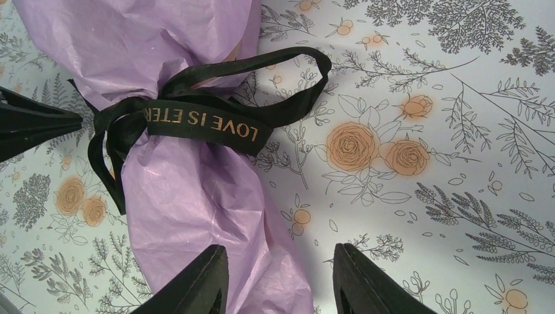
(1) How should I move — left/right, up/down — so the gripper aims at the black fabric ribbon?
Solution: 2.5 in to the left; 0.8 in up
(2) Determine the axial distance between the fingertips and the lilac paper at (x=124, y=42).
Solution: about 6.1 in
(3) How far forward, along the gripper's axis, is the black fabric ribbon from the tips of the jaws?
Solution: about 4.2 in
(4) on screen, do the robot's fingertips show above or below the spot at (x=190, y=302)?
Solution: above
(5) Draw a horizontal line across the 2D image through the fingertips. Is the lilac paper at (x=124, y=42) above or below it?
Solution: above
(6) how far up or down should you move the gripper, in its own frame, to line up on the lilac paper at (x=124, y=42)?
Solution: 2.4 in up
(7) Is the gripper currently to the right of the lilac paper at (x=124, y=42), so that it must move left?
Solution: yep
